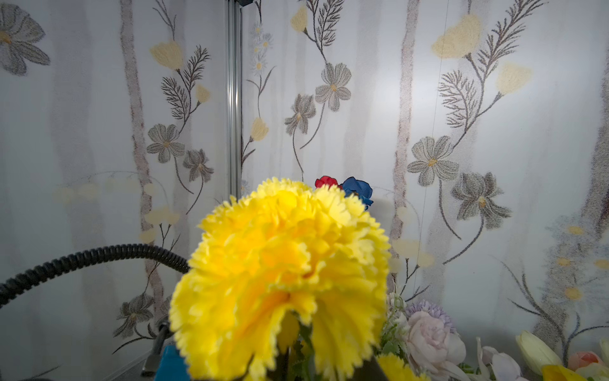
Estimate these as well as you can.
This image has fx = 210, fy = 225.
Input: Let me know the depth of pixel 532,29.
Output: Seen from the camera, pixel 532,29 lies at a depth of 35.6 cm.
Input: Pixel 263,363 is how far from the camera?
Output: Pixel 263,363 lies at roughly 5.9 cm from the camera.
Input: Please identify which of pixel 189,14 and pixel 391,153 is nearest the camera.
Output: From the camera's viewpoint, the closer of pixel 189,14 and pixel 391,153 is pixel 391,153.
